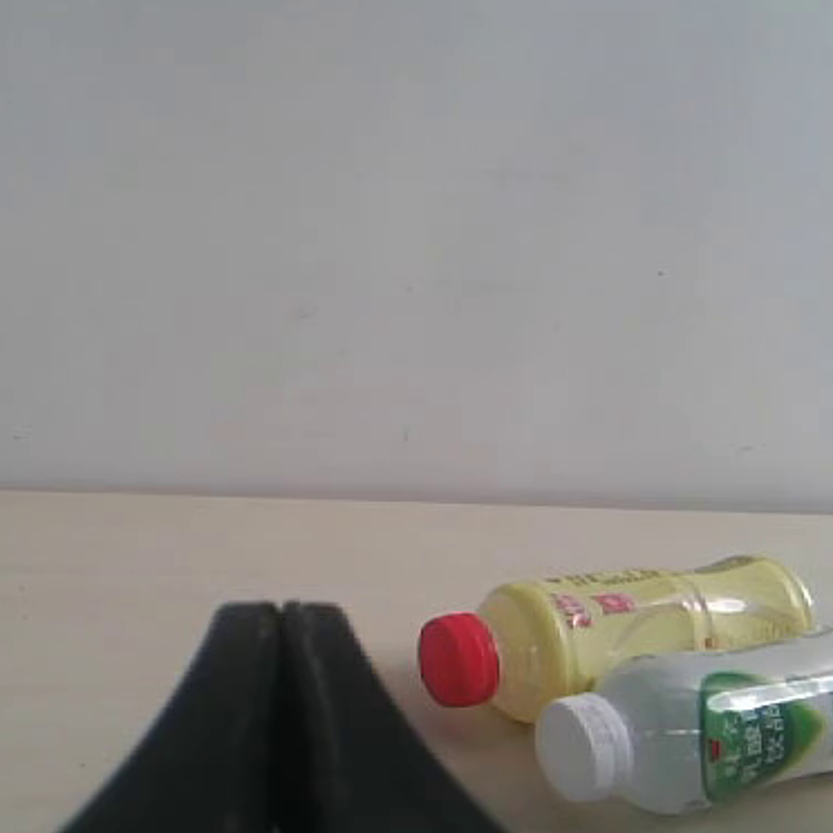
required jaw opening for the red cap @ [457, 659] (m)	0.04
